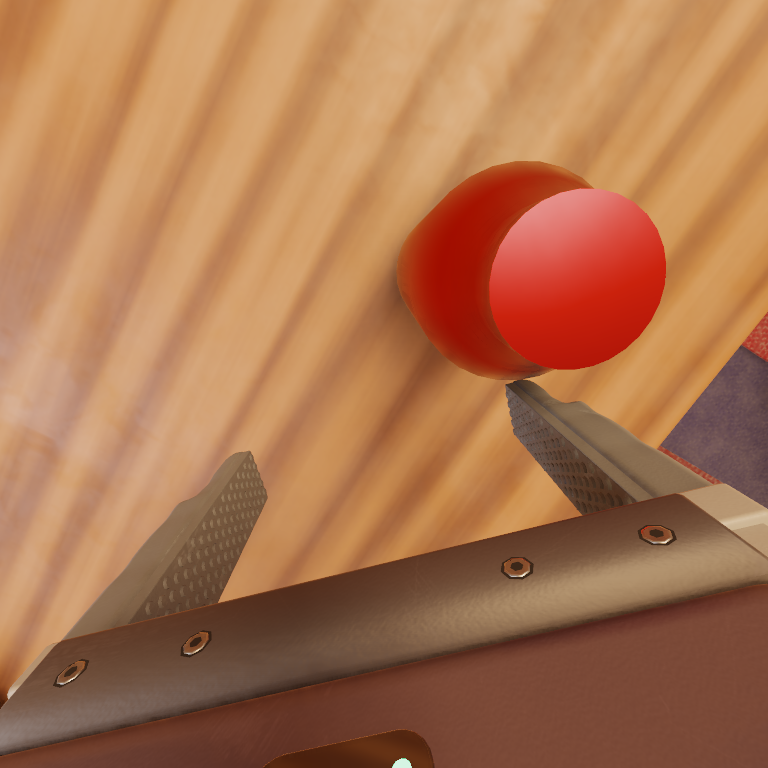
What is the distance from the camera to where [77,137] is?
254 millimetres

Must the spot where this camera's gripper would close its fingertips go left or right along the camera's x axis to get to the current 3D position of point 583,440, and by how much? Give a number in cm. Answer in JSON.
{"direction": "right", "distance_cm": 5.5}

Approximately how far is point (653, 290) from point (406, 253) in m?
0.11

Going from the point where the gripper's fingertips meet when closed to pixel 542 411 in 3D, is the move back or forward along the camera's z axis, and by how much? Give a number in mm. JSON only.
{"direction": "back", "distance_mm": 42}

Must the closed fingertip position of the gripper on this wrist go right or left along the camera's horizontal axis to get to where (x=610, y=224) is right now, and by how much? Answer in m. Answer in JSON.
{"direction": "right", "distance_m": 0.055}

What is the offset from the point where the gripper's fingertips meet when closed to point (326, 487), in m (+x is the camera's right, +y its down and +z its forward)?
(-0.042, 0.052, 0.135)

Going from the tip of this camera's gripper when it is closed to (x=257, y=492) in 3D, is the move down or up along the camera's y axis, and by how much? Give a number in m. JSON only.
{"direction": "down", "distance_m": 0.020}

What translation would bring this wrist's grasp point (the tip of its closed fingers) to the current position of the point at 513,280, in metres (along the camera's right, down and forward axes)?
(0.033, -0.051, -0.078)

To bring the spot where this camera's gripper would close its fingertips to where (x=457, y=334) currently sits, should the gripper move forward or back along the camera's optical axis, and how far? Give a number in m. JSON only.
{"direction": "back", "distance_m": 0.045}

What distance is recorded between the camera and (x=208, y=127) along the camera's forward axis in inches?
9.98

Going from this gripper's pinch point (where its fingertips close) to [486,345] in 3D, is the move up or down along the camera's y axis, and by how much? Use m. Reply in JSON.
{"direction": "up", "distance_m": 0.037}

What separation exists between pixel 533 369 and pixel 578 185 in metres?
0.06

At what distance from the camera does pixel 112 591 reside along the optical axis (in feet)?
0.35

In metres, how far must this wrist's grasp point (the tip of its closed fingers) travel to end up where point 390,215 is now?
0.16

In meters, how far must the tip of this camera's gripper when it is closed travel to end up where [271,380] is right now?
0.14

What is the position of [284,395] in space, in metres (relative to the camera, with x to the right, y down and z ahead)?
(-0.070, 0.008, 0.299)

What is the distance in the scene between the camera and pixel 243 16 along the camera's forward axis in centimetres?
23.9

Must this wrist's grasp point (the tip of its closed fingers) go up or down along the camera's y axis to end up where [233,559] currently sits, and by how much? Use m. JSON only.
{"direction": "down", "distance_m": 0.035}

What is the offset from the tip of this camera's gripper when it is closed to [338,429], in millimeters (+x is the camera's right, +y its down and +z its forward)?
(-32, 7, 122)

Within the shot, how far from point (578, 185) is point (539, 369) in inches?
2.22
